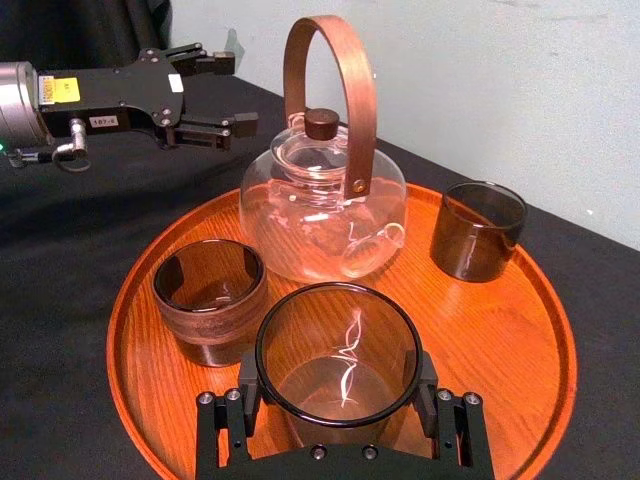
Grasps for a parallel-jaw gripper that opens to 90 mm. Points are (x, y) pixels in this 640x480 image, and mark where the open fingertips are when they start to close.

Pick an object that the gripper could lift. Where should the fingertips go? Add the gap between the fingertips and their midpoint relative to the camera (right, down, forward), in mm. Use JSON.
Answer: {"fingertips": [[424, 218], [530, 245]], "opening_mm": 86, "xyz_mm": [127, -12, 326]}

